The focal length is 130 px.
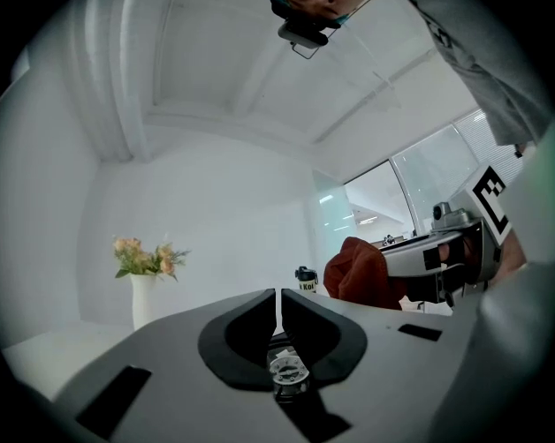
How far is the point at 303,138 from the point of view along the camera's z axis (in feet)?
7.11

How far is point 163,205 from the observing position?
0.84 meters

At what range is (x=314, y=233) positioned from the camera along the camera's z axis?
1522 mm

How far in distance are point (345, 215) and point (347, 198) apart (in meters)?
0.40

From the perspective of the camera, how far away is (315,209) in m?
1.66

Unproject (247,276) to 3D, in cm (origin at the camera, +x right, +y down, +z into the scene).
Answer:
(-24.1, 45.0, 102.6)

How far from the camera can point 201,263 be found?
34.79 inches

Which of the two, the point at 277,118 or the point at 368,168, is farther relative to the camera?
the point at 277,118

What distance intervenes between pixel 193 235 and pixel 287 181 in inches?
45.31

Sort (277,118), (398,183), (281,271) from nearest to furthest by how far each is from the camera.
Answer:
(281,271), (398,183), (277,118)

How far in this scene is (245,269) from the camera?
1.03 m

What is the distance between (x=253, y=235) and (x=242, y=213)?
21.0 cm

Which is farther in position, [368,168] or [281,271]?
[368,168]

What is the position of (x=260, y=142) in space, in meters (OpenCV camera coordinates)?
(-0.218, -1.010, 1.558)

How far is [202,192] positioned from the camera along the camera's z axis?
3.376ft

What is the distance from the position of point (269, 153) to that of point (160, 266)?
5.367 ft

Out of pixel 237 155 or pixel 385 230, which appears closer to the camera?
pixel 237 155

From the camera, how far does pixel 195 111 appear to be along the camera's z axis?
1258mm

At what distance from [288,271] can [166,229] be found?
3.565ft

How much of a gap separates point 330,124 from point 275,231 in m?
2.28

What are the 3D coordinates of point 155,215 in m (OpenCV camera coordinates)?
(-0.912, -0.047, 0.793)

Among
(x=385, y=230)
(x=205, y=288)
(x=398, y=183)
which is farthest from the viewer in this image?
(x=385, y=230)

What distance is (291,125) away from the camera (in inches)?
83.39
